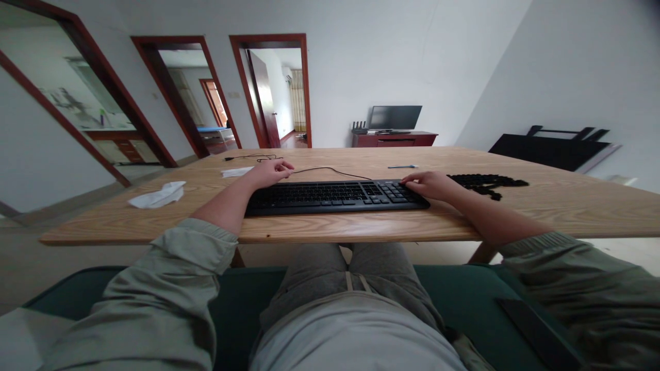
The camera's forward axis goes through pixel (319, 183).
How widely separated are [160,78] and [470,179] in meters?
3.38

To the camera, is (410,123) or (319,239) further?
(410,123)

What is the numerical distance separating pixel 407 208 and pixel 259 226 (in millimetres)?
313

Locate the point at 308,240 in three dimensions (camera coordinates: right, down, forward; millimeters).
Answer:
(-19, 132, 280)

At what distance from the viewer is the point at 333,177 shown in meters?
0.52

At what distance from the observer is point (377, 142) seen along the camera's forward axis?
229.5cm

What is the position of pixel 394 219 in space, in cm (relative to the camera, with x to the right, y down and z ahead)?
(15.1, 9.5, 31.9)

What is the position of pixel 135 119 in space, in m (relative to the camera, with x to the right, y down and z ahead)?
(-2.331, -1.065, 2.005)

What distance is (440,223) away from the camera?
0.997ft

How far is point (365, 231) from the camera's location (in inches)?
11.49

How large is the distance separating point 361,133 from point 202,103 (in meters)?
5.94

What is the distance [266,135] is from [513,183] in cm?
303.8

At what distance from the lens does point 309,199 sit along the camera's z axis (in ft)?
1.21

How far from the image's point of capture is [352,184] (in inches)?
16.90

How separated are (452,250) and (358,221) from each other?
1.07m

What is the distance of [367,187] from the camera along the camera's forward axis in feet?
1.36

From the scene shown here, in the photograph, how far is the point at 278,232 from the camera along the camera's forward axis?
290 mm

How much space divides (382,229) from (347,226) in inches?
2.47

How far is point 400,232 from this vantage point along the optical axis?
0.945 ft
